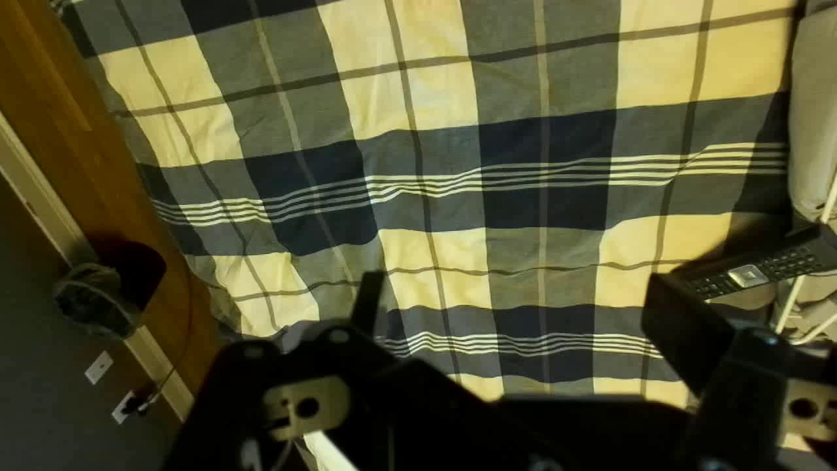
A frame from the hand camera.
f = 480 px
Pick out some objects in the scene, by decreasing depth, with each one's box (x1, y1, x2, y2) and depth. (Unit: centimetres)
1. black power plug: [122, 384, 159, 417], 186.2 cm
2. white wall outlet: [84, 351, 113, 385], 171.6 cm
3. plastic-lined trash bin: [53, 243, 165, 339], 153.6 cm
4. black remote control: [672, 224, 837, 300], 52.1 cm

